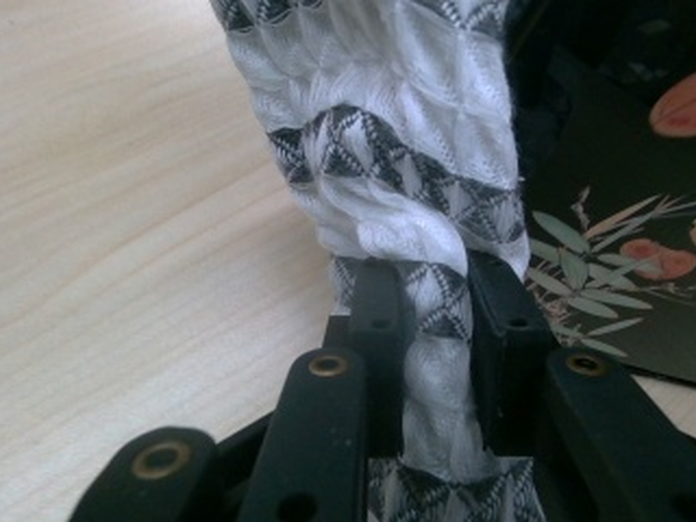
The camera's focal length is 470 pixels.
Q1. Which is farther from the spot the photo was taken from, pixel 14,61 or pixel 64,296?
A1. pixel 14,61

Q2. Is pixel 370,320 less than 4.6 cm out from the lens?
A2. no

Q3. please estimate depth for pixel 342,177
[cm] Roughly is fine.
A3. 8

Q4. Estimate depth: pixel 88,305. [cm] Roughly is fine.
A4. 17

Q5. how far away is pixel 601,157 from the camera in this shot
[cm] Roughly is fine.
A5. 9

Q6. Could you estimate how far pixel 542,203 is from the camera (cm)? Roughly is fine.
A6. 10

